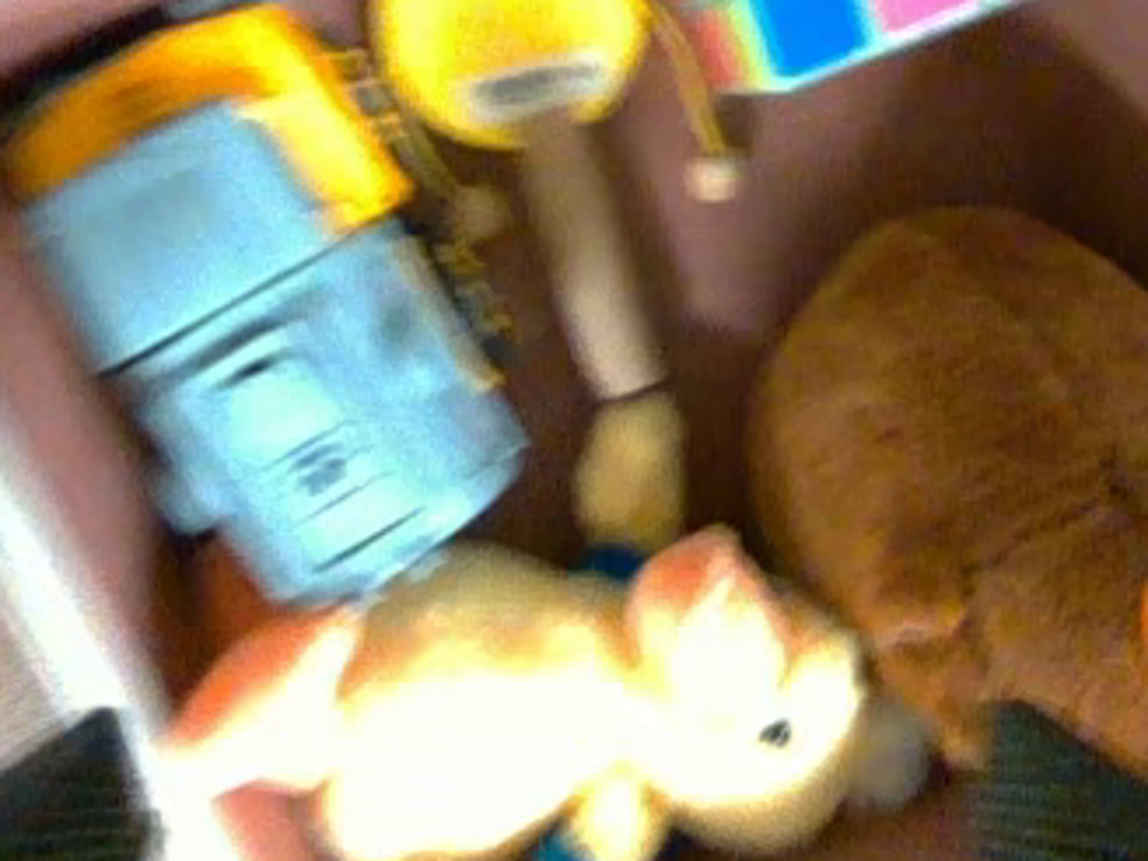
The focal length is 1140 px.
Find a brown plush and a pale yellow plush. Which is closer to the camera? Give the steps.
Brown plush: at (1006, 442), depth ≈ 16.7 cm
Pale yellow plush: at (523, 705), depth ≈ 20.1 cm
Comparison: 16.7 < 20.1
Closer to the camera: brown plush
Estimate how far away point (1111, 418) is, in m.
0.164
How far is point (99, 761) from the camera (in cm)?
8.7
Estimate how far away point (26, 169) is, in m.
0.180
